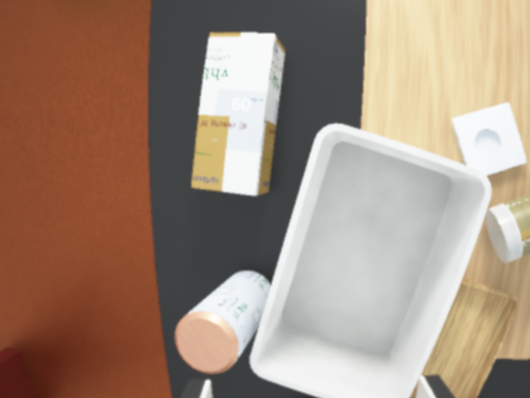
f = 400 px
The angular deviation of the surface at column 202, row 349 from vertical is 90 degrees.
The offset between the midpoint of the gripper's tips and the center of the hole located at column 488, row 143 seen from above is 0.169 m.
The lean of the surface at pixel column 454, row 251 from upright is 0 degrees.
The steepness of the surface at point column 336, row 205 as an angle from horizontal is 0 degrees.
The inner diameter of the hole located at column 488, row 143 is 0.029 m.
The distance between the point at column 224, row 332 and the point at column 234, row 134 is 0.170 m.
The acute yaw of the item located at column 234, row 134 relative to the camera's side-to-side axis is 84 degrees.
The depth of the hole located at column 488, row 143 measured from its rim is 0.006 m.
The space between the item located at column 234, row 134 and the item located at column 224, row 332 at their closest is 0.083 m.
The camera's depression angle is 76 degrees.
